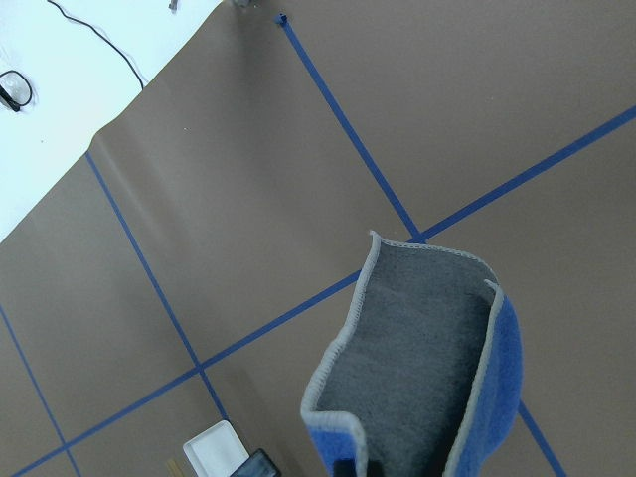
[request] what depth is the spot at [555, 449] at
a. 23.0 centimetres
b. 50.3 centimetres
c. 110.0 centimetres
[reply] b
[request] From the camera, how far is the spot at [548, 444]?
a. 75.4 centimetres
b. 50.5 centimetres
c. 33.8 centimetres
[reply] b
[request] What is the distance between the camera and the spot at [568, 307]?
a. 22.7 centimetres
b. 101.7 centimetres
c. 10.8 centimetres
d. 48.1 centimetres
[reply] d
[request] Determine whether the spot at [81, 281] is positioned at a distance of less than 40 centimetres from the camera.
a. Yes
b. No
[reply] b
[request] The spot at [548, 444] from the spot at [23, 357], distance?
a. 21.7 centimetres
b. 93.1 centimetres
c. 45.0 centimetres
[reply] b
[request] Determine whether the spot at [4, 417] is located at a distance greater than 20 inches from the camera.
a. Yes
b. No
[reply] a
